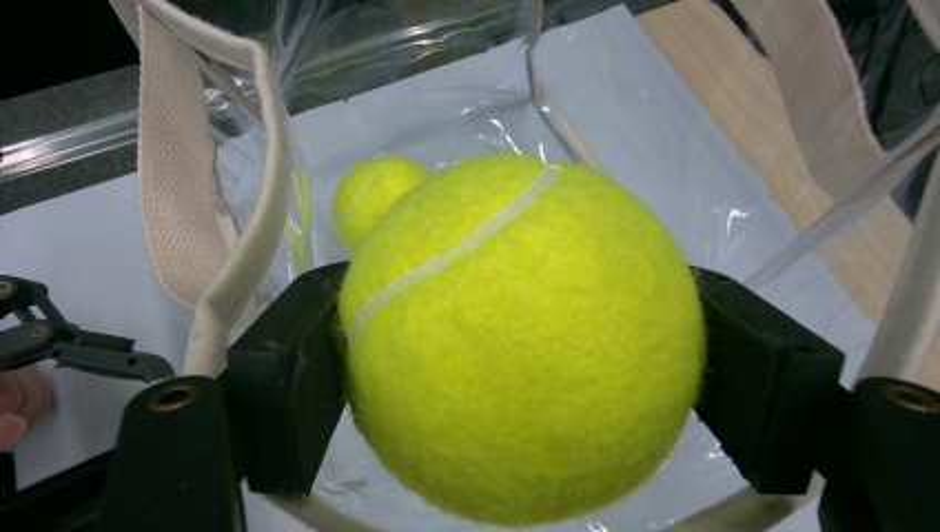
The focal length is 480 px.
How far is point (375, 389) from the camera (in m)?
0.075
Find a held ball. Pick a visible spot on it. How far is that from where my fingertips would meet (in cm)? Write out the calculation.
Where the fingertips would meet: at (507, 293), depth ≈ 11.2 cm
Held ball: at (522, 333), depth ≈ 6.6 cm
Ahead = object depth − fingertip depth = 6.6 − 11.2 = -4.6 cm
Right of the fingertips ≈ -0.2 cm
Down from the fingertips ≈ 0.3 cm
Total distance = √(ahead² + right² + down²) = √((-4.6)² + (-0.2)² + 0.3²) = 4.6 cm
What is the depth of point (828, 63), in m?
0.164
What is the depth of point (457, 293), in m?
0.068
